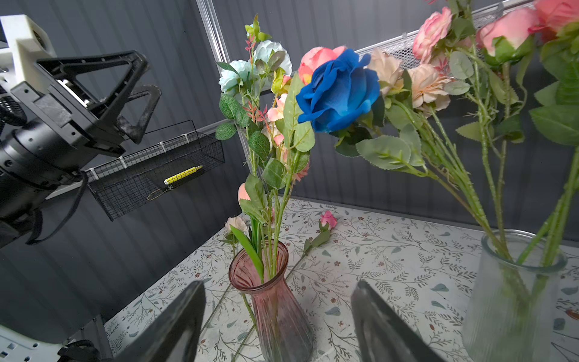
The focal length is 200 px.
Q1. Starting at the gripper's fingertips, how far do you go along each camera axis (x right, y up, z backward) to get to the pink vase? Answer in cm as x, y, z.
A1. 1.0, -18.4, -24.0

